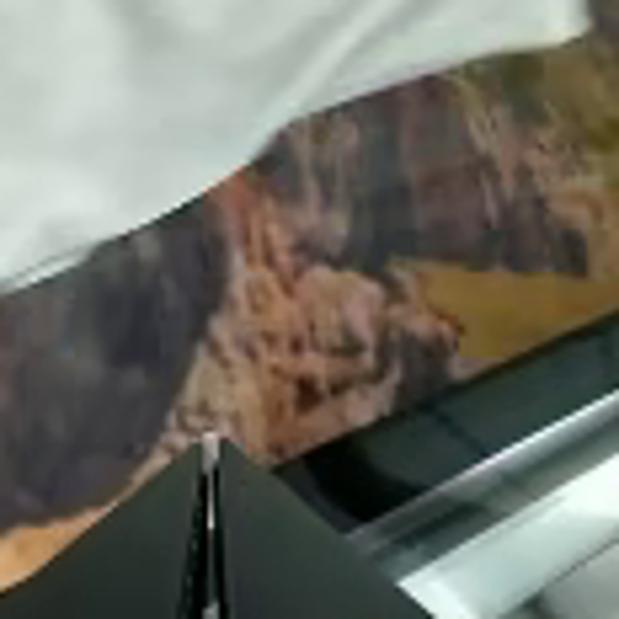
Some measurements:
| the surface at (562,440) → the surface at (445,445) length | 8.9 cm |
| camera distance the surface at (344,296) minus the surface at (66,413) | 9.9 cm |
| front-most of the surface at (562,440), the surface at (210,178) | the surface at (210,178) |
| farther of the surface at (445,445) and the surface at (77,114) | the surface at (445,445) |
| the surface at (194,424) distance to camera | 52.2 cm |
| real distance the surface at (194,424) to the surface at (77,114) | 13.3 cm |
